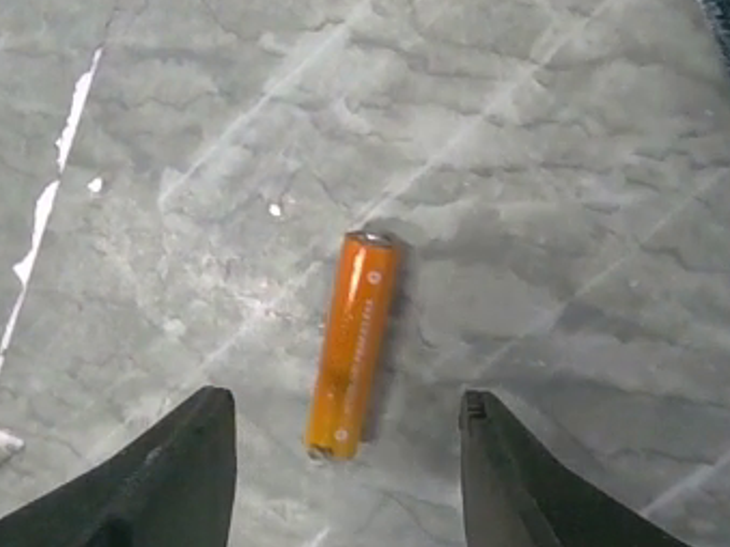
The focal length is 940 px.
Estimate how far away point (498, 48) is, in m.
0.160
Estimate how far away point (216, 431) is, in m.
0.128
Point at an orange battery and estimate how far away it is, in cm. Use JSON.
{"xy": [371, 255], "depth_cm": 16.8}
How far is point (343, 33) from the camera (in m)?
0.165
